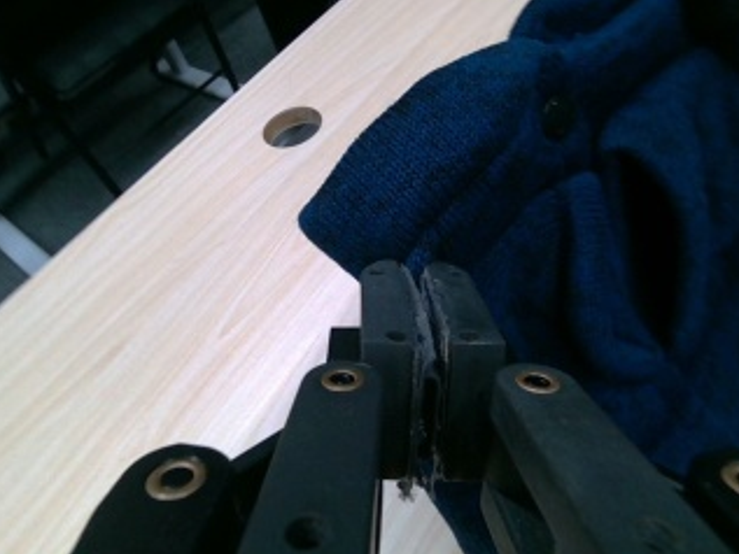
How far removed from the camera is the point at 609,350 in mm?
147

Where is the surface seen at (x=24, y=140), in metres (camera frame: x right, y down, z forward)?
(-1.214, -0.480, 1.766)

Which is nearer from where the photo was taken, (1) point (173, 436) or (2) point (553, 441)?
(2) point (553, 441)

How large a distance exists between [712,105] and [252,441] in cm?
24.6

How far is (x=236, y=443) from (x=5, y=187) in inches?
71.02

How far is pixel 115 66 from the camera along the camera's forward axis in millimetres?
1088

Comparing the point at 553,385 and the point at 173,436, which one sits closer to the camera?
the point at 553,385

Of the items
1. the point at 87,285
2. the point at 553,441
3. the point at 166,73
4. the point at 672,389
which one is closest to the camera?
the point at 553,441

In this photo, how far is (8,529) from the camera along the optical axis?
0.265 m

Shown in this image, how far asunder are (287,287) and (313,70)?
236mm

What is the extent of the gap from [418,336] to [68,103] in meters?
1.234

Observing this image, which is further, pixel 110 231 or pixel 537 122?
pixel 110 231

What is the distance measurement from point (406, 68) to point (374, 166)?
0.351 metres

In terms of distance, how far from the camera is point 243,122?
43.2 cm

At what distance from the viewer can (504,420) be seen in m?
0.070

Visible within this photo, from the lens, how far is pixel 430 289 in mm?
97

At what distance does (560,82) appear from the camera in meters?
0.135

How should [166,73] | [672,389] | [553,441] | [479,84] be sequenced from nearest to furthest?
1. [553,441]
2. [479,84]
3. [672,389]
4. [166,73]

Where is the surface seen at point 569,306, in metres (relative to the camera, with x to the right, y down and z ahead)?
(0.058, 0.008, 0.145)

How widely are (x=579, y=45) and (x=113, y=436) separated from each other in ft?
0.959

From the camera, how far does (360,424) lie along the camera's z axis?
6.3 cm

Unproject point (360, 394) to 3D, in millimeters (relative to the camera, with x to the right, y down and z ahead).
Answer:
(-1, 16, 69)

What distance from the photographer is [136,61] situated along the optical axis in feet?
3.694
